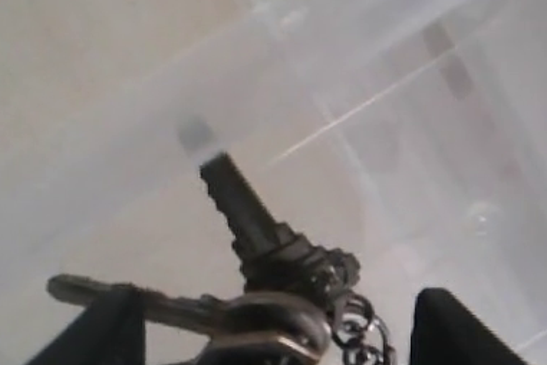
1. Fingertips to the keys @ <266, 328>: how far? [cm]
Estimated at 1.7 cm.
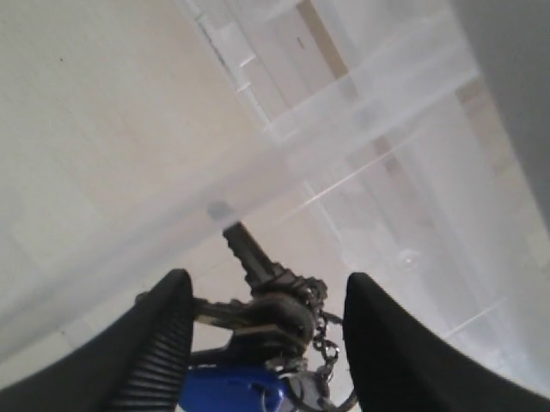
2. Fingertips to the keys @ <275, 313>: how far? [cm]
Estimated at 0.8 cm.
